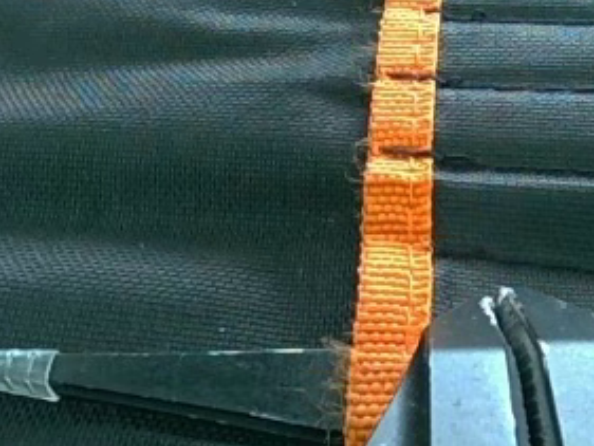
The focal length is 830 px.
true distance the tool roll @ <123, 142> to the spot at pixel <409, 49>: 1.9 in.
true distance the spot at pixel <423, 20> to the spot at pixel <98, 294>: 2.8 in.
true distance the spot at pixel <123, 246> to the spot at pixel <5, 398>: 1.0 in.
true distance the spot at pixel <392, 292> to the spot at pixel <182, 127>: 1.7 in.
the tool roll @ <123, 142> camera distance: 5.1 in.
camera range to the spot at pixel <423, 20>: 5.6 in.
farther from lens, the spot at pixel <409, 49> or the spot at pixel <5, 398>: The spot at pixel <409, 49>.
